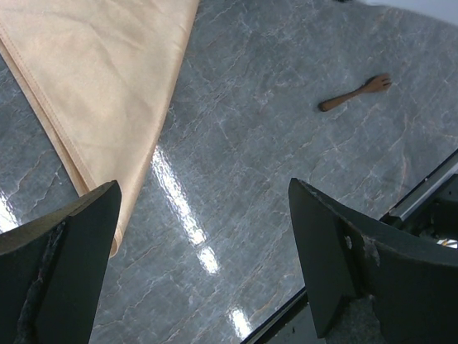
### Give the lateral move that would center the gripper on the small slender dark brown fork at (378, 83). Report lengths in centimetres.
26.2 cm to the right

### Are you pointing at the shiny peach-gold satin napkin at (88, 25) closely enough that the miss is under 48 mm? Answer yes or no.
no

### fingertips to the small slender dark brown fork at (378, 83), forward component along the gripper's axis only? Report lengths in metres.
0.305 m

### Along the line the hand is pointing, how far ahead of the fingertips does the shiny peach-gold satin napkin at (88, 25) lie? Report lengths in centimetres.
20.7 cm

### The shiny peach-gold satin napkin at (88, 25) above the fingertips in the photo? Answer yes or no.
yes

